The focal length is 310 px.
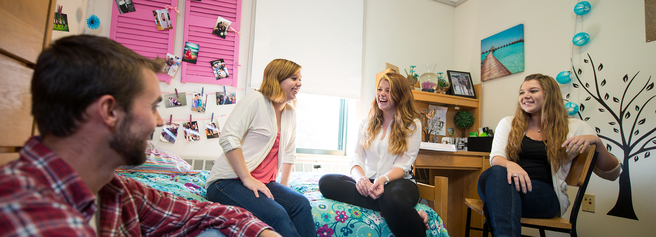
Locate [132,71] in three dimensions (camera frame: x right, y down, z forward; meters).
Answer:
(-0.36, -0.09, 0.56)

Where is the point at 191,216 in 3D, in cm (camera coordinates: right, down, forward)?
(-33, 24, 75)

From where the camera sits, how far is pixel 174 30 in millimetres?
2402

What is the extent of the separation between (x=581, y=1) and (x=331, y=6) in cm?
190

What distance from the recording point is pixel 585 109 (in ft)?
6.98

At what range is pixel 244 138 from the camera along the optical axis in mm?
1392

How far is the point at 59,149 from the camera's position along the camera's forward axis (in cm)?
49

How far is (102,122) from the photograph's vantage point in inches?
20.3

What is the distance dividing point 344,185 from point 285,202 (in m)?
0.38

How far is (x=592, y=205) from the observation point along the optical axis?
6.63ft

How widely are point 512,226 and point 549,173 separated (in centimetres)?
46

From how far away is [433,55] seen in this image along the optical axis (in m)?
3.25

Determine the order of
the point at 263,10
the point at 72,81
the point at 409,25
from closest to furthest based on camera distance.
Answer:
the point at 72,81 → the point at 263,10 → the point at 409,25

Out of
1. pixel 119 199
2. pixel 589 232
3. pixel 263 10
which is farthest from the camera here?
pixel 263 10

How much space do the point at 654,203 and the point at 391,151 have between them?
1.55m

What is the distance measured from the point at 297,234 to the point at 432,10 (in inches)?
118

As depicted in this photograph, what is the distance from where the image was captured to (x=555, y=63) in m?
2.34

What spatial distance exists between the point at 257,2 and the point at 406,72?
150 centimetres

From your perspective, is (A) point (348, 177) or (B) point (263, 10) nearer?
(A) point (348, 177)

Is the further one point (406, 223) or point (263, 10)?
point (263, 10)

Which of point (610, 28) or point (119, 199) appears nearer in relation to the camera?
point (119, 199)

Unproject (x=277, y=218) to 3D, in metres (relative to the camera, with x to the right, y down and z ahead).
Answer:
(-0.18, 0.36, 1.08)

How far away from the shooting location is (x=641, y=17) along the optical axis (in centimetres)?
188
